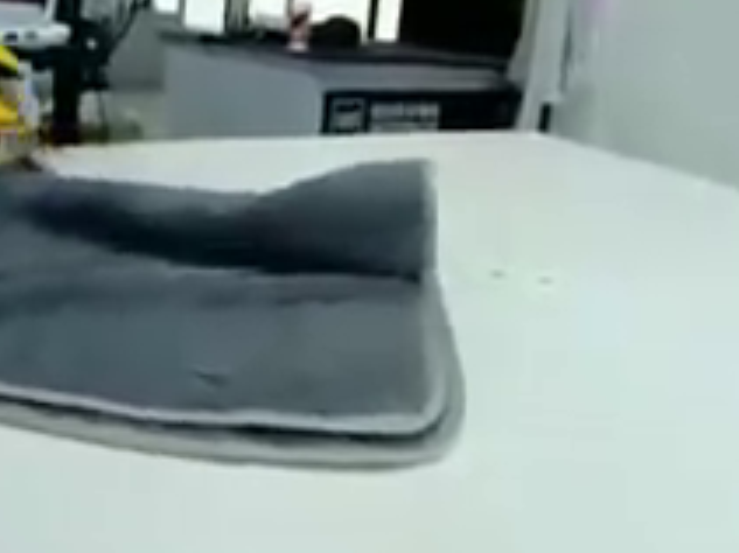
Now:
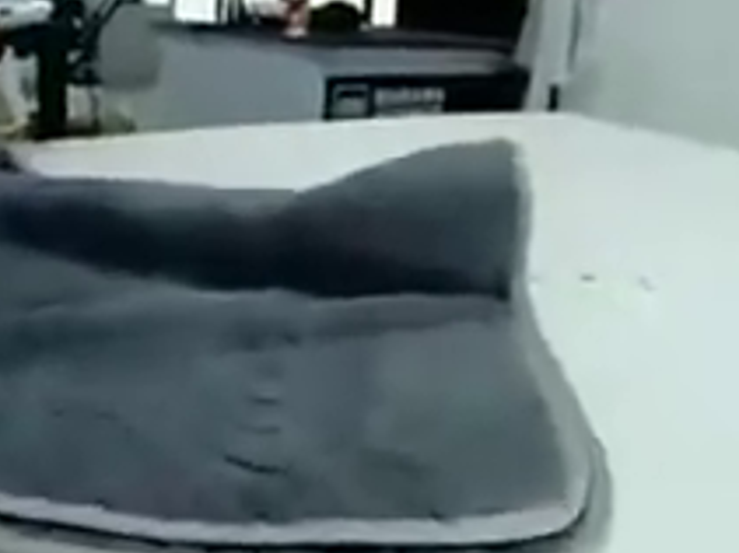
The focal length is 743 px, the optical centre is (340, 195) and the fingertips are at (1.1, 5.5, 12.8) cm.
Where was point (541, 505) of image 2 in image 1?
[401, 413]
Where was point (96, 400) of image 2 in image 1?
[102, 337]
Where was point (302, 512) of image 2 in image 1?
[235, 404]
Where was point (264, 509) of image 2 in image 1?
[211, 402]
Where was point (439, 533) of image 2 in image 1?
[322, 423]
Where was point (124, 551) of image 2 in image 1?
[114, 427]
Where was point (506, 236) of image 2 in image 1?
[417, 234]
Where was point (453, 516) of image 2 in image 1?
[333, 413]
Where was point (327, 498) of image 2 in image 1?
[253, 396]
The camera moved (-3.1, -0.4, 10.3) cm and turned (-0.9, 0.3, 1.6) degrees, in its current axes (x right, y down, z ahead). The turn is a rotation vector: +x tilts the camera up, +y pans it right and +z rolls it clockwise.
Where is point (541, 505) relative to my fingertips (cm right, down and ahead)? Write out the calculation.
Same point in image 1: (401, 413)
Lens distortion: too large to triangulate
Depth by eye ≈ 19.3 cm
Right of the camera ≈ 5.7 cm
Down from the camera ≈ 8.8 cm
From the fingertips = (right, down, depth) − fingertips = (5.7, 8.8, 19.3) − (1.1, 5.5, 12.8) = (4.6, 3.3, 6.5) cm
Would the fingertips close on that exact spot? no
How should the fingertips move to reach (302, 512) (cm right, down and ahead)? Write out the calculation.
Same point in image 1: (235, 404)
Lens distortion: noticeable, but triangulation still works here
With the camera's turn undone = (235, 404) rotated by (0.9, -0.3, -1.6) degrees = (237, 394)
Disparity in y = 394 − 512 = -118 px
Pixels from centre = 394 − 195 = 199 px
Depth = (focal length × move down − pixels from centre × move ahead) ÷ disparity = (743 × (-0.4) − 199 × 10.3) ÷ (-118) = (-297.2 − 2049.7) ÷ (-118) = -2346.9 ÷ (-118) = 19.9 cm
Right of the camera ≈ -1.1 cm
Down from the camera ≈ 9.1 cm
From the fingertips = (right, down, depth) − fingertips = (-1.1, 9.1, 19.9) − (1.1, 5.5, 12.8) = (-2.2, 3.6, 7.1) cm
Would the fingertips close on that exact spot? no
